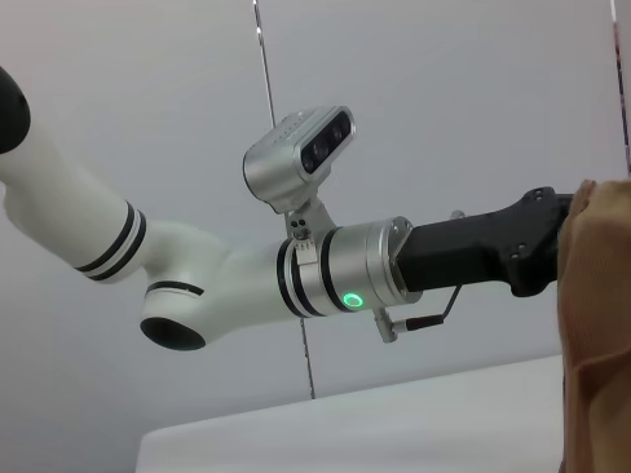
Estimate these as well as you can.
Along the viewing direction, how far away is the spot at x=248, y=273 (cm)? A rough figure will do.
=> roughly 59 cm
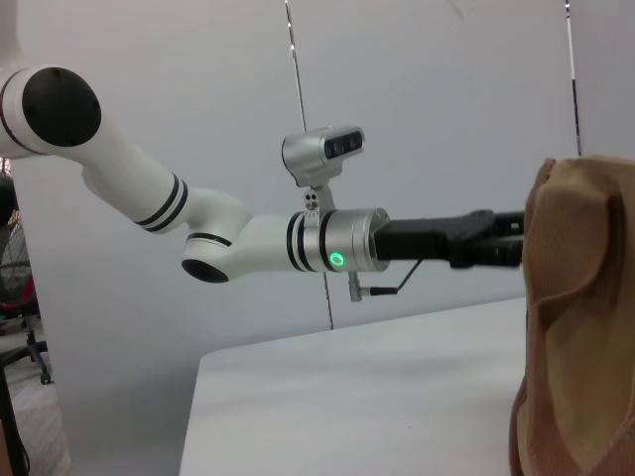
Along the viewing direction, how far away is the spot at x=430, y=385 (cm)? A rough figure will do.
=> roughly 62 cm
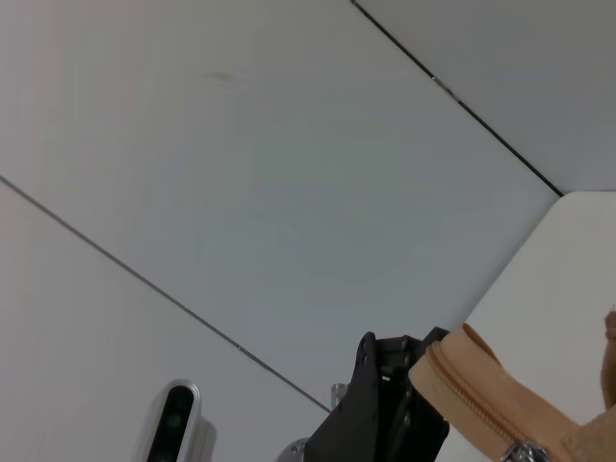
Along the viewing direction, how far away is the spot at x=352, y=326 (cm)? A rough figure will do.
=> roughly 72 cm
